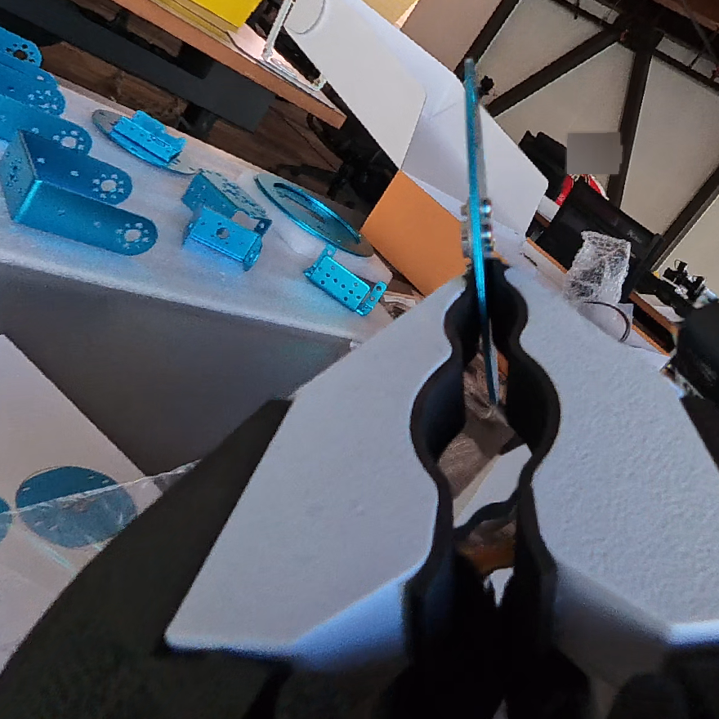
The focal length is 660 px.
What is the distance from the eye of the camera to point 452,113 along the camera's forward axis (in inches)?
39.14

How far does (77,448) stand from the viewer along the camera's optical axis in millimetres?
263

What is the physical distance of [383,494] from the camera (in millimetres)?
82

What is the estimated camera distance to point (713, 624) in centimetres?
6.0

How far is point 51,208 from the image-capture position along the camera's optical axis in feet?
1.182

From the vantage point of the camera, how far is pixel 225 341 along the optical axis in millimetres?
386

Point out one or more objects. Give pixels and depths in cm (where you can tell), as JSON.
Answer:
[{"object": "blue round metal plate", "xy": [478, 197]}, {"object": "white foam sheet", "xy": [118, 265], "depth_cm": 38.2}]

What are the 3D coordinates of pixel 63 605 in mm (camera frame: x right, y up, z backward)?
(-29, -25, -76)

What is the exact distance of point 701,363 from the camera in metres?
0.266

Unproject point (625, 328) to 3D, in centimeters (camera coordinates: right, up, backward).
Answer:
(31.4, 3.7, -71.9)

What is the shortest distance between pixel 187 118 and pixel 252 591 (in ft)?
5.569

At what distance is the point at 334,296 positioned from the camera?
517mm
